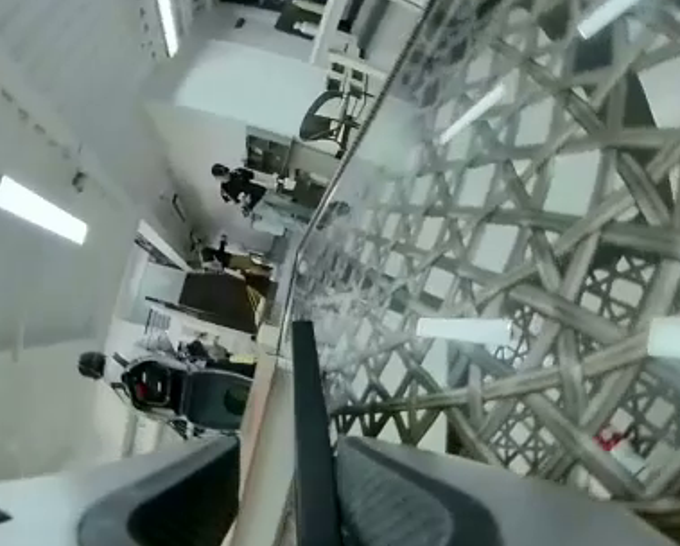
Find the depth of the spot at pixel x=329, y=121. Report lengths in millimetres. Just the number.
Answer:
2288
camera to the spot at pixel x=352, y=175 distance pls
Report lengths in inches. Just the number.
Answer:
14
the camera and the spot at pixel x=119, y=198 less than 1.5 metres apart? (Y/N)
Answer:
N
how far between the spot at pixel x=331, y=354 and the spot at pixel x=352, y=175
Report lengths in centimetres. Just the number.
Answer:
24
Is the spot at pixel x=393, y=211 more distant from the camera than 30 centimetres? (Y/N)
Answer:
N
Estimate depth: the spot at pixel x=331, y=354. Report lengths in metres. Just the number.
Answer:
0.26
